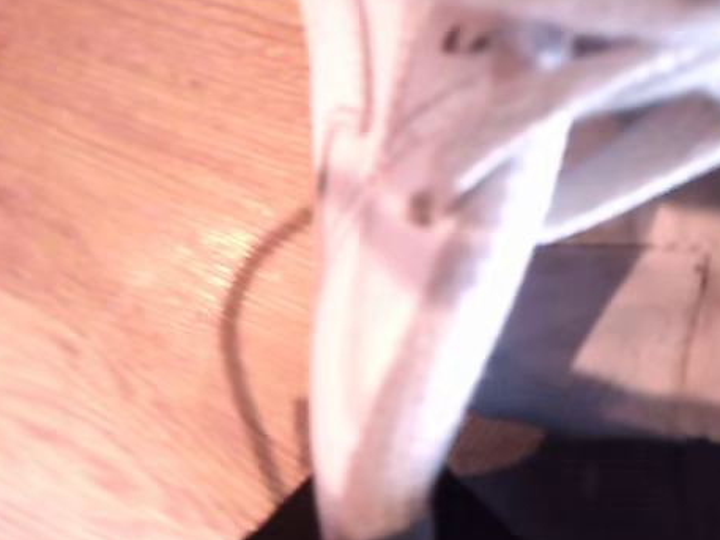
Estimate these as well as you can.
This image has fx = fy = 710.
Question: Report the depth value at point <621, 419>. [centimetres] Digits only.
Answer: 14.5

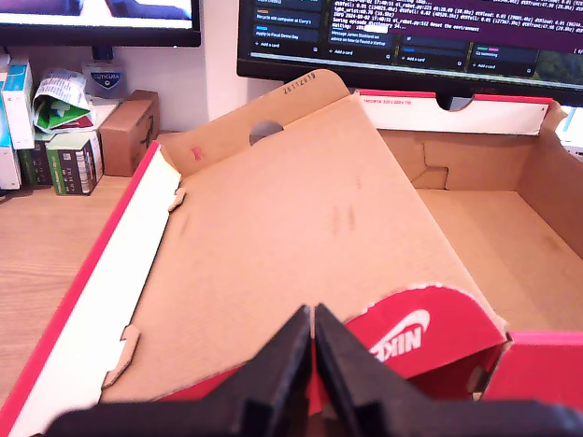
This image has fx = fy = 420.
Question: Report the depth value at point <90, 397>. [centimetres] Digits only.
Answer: 21.7

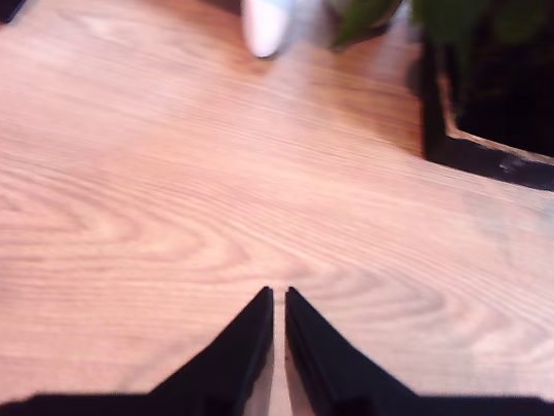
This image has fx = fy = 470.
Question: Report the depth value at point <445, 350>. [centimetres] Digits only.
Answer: 29.2

